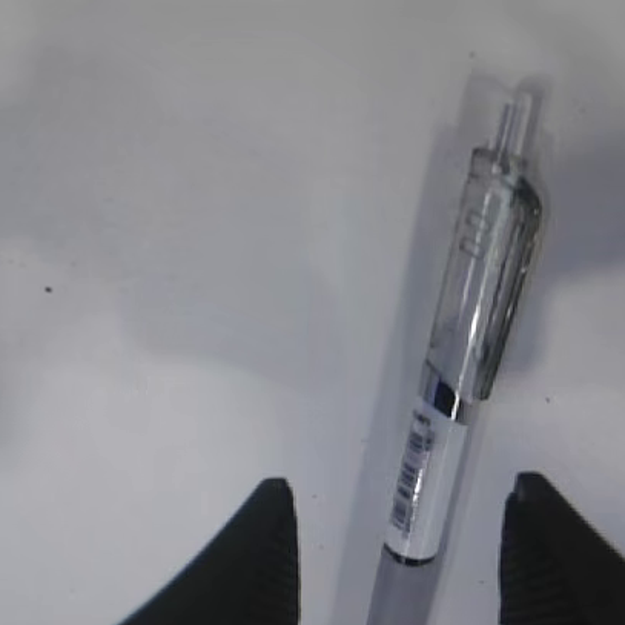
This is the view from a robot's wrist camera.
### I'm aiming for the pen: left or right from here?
right

